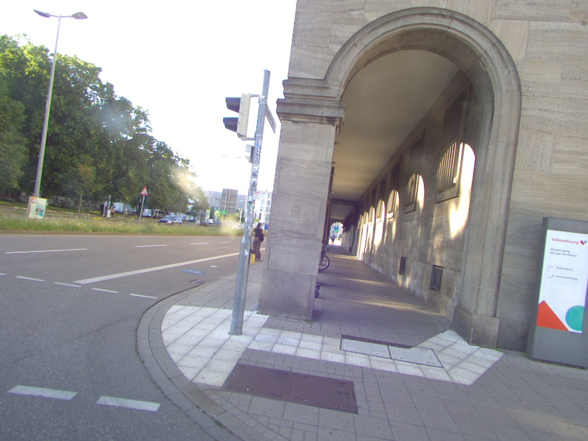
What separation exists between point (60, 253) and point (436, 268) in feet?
32.6

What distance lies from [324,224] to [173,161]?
76.0 meters

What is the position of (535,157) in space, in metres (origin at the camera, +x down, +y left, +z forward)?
(-0.90, -3.60, 5.69)

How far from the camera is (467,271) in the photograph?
244 inches

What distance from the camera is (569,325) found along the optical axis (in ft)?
17.0

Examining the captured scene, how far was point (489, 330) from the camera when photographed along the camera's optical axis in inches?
217

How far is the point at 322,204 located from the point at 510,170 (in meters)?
2.82

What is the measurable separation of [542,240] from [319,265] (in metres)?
3.31

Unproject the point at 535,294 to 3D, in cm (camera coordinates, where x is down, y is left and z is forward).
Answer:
(106, -357, 557)

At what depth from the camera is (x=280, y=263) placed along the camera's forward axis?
5.96 m

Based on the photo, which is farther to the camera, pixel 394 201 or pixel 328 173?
pixel 394 201

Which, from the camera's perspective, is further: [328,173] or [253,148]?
[328,173]

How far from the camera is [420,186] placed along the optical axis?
1100 cm

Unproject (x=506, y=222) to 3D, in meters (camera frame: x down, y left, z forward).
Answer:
(0.03, -3.19, 5.66)

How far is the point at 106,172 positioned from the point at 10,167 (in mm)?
17122

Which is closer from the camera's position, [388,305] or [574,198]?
[574,198]

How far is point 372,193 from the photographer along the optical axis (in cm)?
2307

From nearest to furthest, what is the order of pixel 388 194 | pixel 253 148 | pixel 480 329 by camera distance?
1. pixel 253 148
2. pixel 480 329
3. pixel 388 194

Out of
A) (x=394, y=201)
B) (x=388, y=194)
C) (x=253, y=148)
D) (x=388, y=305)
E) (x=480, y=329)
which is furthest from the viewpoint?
(x=388, y=194)

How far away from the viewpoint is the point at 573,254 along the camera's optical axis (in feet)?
17.2

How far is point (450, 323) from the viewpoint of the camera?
667cm

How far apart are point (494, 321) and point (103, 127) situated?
175 ft

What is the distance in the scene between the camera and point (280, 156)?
6009 millimetres
